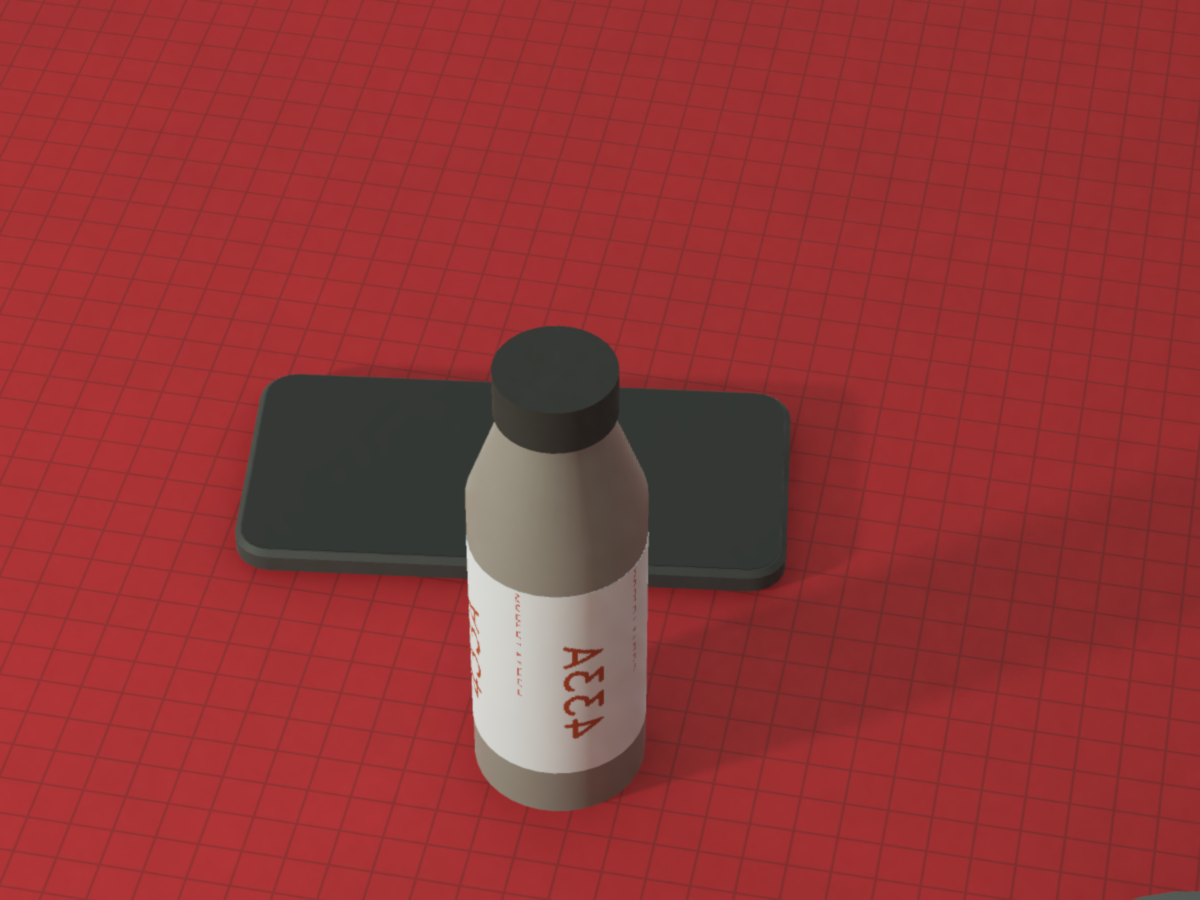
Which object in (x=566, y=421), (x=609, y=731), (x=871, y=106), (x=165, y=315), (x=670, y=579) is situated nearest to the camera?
(x=566, y=421)

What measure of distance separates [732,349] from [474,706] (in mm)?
173

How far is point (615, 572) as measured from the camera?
82.9 cm

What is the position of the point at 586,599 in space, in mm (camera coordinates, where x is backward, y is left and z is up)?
(-830, 3, -36)

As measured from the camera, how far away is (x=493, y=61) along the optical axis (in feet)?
3.624

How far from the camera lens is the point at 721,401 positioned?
980 millimetres

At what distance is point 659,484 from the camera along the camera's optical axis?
956 mm

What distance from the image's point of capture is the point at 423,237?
104.3cm

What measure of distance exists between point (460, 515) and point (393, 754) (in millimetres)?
81

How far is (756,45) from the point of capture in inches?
43.72

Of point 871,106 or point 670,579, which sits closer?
point 670,579

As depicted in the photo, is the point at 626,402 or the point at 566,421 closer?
the point at 566,421

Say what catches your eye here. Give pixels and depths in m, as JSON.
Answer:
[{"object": "phone", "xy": [421, 445], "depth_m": 0.967}]

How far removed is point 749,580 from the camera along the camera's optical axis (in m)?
0.934

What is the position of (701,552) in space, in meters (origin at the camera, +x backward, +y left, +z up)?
(-0.938, -0.028, -0.028)

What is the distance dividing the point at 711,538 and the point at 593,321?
102 mm

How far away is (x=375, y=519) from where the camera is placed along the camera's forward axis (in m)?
0.947

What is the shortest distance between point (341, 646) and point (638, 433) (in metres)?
0.109
